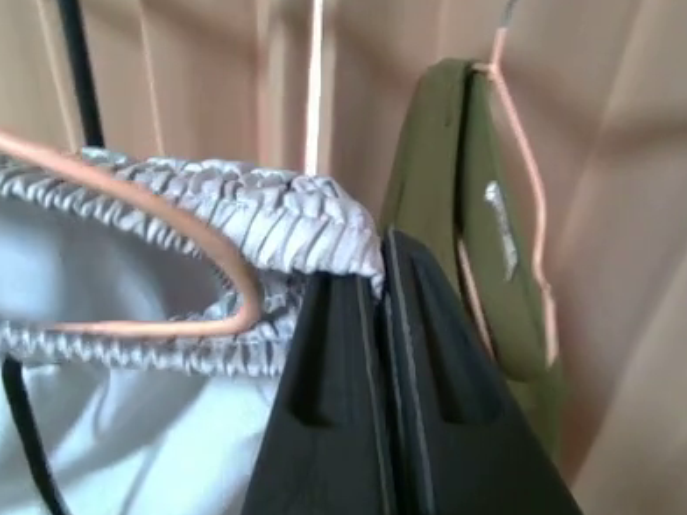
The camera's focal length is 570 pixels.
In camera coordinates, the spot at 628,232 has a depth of 580 mm.
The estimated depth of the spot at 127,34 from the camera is 663 mm.
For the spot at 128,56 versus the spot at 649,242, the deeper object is the spot at 128,56.
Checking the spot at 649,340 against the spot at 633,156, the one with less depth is the spot at 633,156.
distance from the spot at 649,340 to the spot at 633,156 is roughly 228 mm
